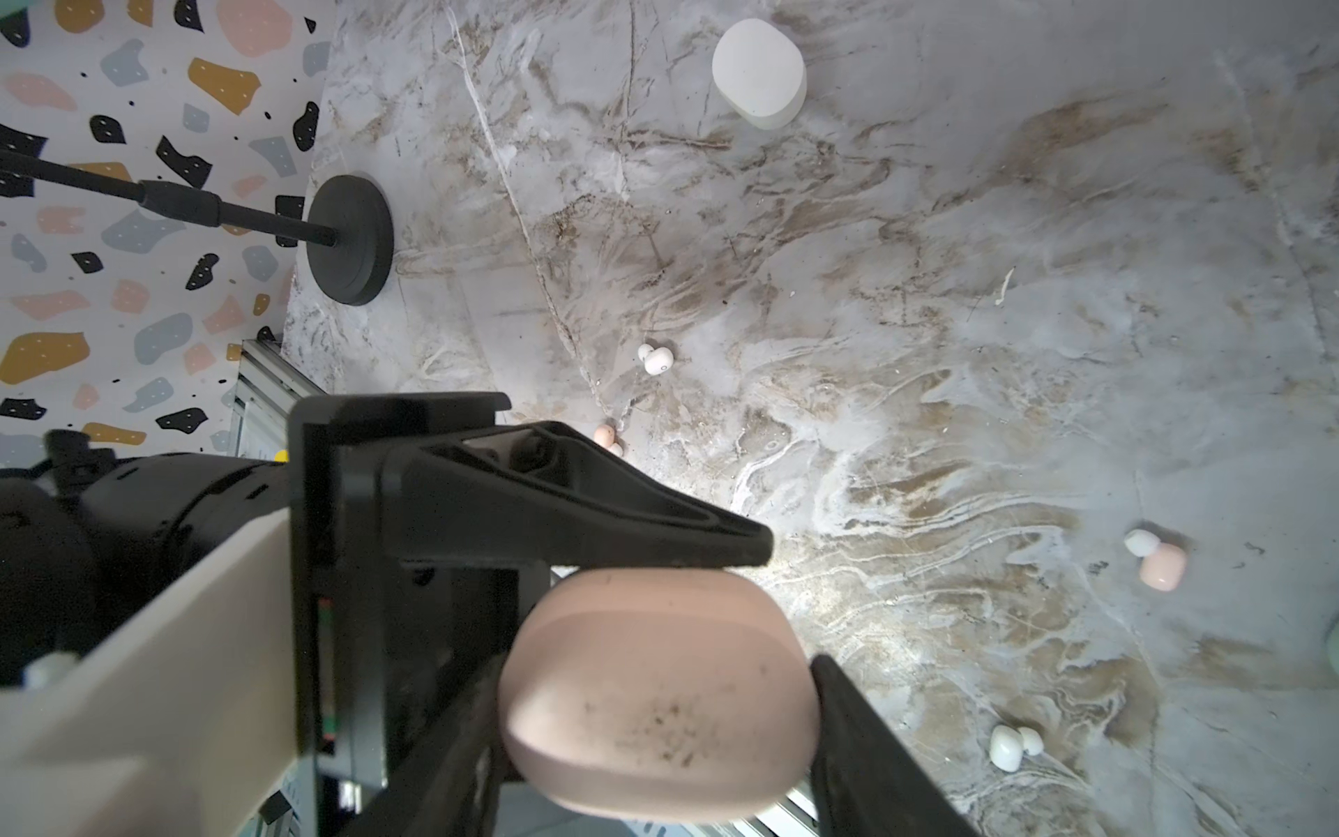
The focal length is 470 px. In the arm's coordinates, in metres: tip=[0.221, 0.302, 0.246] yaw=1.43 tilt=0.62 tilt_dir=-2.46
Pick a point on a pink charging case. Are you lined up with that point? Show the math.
Pink charging case: at (653, 724)
Spot straight below the gripper: (655, 681)
Error right in the image ≈ 0.006 m
Error up in the image ≈ 0.002 m
Image right, in the arm's axes = (cos(yaw), sin(yaw)) = (cos(1.43), sin(1.43)) = (0.140, 0.990)
Image up, in the arm's axes = (-sin(yaw), cos(yaw)) = (-0.990, 0.140)
Move = error right × image right + error up × image up = 0.006 × (0.140, 0.990) + 0.002 × (-0.990, 0.140) = (-0.001, 0.006) m
New position = tip + move = (0.221, 0.302) + (-0.001, 0.006) = (0.220, 0.308) m
Distance to move = √((-0.001)² + 0.006²) = 0.006 m
Lined up (within 0.02 m)? 0.006 < 0.02, so yes
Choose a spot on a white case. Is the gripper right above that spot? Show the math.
White case: at (759, 68)
Spot straight below the gripper: (655, 681)
Error right in the image ≈ -0.033 m (as if seen from straight overhead; perspective puts the point's pixel right of the landing spot)
Error up in the image ≈ 0.227 m
Image right, in the arm's axes = (cos(yaw), sin(yaw)) = (cos(1.43), sin(1.43)) = (0.140, 0.990)
Image up, in the arm's axes = (-sin(yaw), cos(yaw)) = (-0.990, 0.140)
Move = error right × image right + error up × image up = -0.033 × (0.140, 0.990) + 0.227 × (-0.990, 0.140) = (-0.229, -0.001) m
New position = tip + move = (0.221, 0.302) + (-0.229, -0.001) = (-0.008, 0.301) m
Distance to move = √((-0.229)² + (-0.001)²) = 0.229 m
Lined up (within 0.02 m)? 0.229 ≥ 0.02, so no
